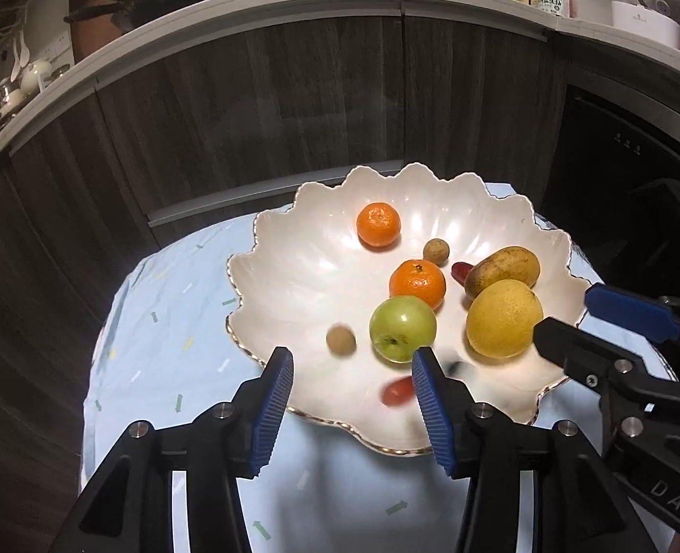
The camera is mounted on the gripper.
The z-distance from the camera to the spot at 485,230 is 28 cm.
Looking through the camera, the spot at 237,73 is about 41 cm away.
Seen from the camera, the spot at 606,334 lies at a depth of 20 cm.
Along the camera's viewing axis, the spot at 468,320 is 20 cm out.
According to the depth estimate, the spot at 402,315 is 19 cm from the camera.
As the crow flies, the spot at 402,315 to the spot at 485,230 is 16 cm.
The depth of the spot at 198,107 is 44 cm.
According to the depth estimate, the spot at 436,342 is 22 cm from the camera.
